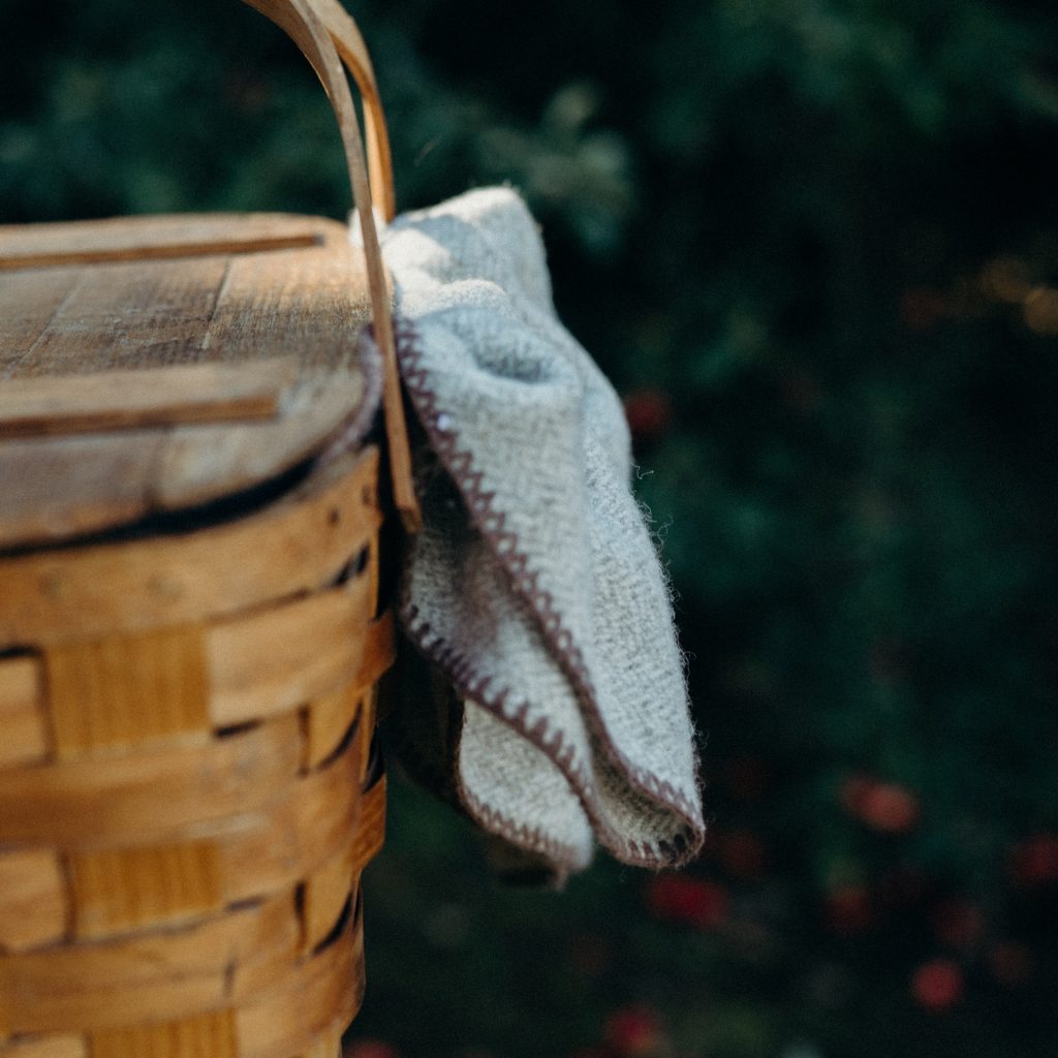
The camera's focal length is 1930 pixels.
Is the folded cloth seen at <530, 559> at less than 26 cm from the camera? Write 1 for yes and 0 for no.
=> 0
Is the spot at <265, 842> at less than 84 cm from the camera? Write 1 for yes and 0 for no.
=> 1
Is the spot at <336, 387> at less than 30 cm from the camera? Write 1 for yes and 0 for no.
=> 0
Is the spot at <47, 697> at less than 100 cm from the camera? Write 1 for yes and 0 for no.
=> 1
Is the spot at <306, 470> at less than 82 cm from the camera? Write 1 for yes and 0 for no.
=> 1
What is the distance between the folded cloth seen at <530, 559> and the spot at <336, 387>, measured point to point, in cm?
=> 8.6
